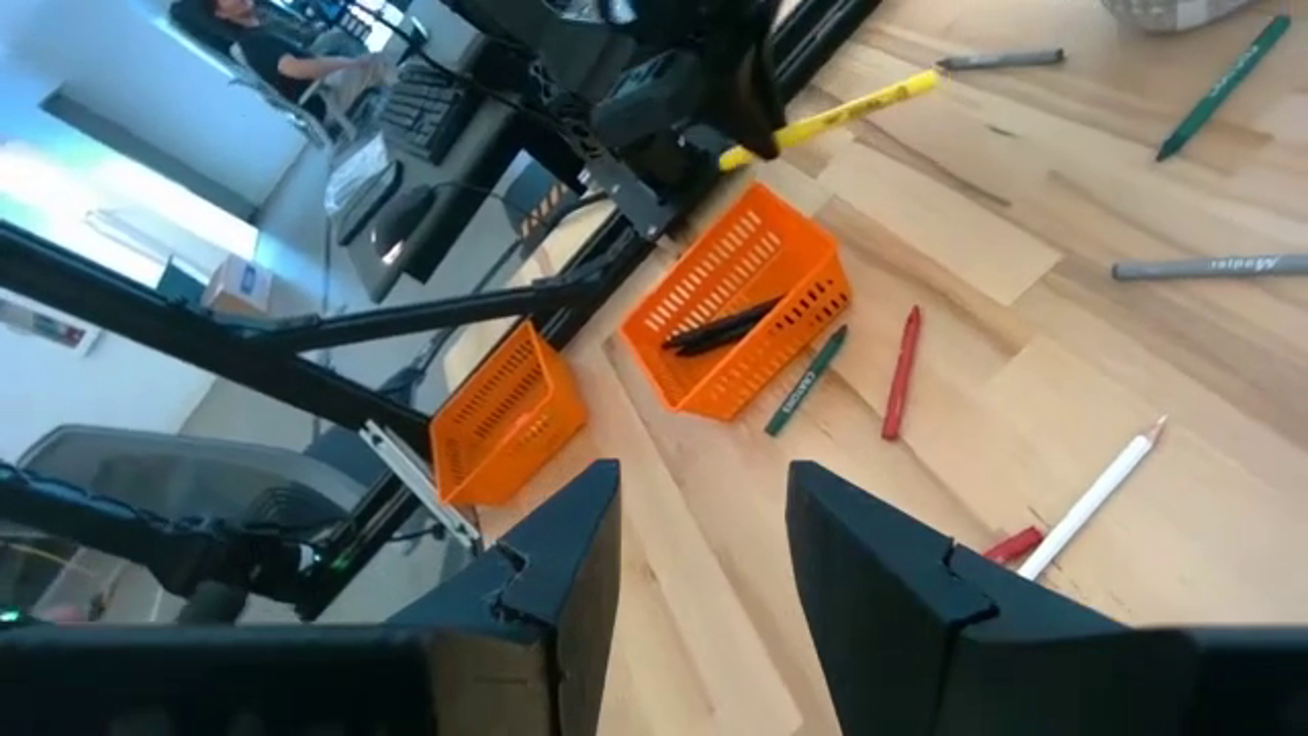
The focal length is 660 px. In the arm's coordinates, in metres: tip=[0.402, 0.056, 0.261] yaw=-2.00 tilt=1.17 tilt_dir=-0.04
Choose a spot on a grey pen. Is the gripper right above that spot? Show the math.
Grey pen: at (1282, 264)
Going straight down, the gripper lands at: (1113, 716)
Error right in the image ≈ 0.133 m
Error up in the image ≈ 0.165 m
Image right, in the arm's axes = (cos(yaw), sin(yaw)) = (cos(-2.00), sin(-2.00)) = (-0.416, -0.909)
Image up, in the arm's axes = (-sin(yaw), cos(yaw)) = (0.909, -0.416)
Move = error right × image right + error up × image up = 0.133 × (-0.416, -0.909) + 0.165 × (0.909, -0.416) = (0.095, -0.190) m
Goal = tip + move = (0.402, 0.056) + (0.095, -0.190) = (0.497, -0.134) m
Distance to move = √(0.095² + (-0.190)²) = 0.212 m
Lined up (within 0.02 m)? 0.212 ≥ 0.02, so no
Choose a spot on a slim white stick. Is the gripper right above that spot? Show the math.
Slim white stick: at (1110, 479)
Going straight down, the gripper lands at: (1113, 716)
Error right in the image ≈ 0.037 m
Error up in the image ≈ 0.093 m
Image right, in the arm's axes = (cos(yaw), sin(yaw)) = (cos(-2.00), sin(-2.00)) = (-0.416, -0.909)
Image up, in the arm's axes = (-sin(yaw), cos(yaw)) = (0.909, -0.416)
Move = error right × image right + error up × image up = 0.037 × (-0.416, -0.909) + 0.093 × (0.909, -0.416) = (0.069, -0.072) m
Goal = tip + move = (0.402, 0.056) + (0.069, -0.072) = (0.471, -0.016) m
Distance to move = √(0.069² + (-0.072)²) = 0.100 m
Lined up (within 0.02 m)? 0.100 ≥ 0.02, so no
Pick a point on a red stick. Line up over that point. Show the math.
Red stick: at (914, 315)
Going straight down, the gripper lands at: (1113, 716)
Error right in the image ≈ -0.021 m
Error up in the image ≈ 0.224 m
Image right, in the arm's axes = (cos(yaw), sin(yaw)) = (cos(-2.00), sin(-2.00)) = (-0.416, -0.909)
Image up, in the arm's axes = (-sin(yaw), cos(yaw)) = (0.909, -0.416)
Move = error right × image right + error up × image up = -0.021 × (-0.416, -0.909) + 0.224 × (0.909, -0.416) = (0.212, -0.074) m
Goal = tip + move = (0.402, 0.056) + (0.212, -0.074) = (0.614, -0.018) m
Distance to move = √(0.212² + (-0.074)²) = 0.225 m
Lined up to begin with (within 0.02 m)? 0.225 ≥ 0.02, so no
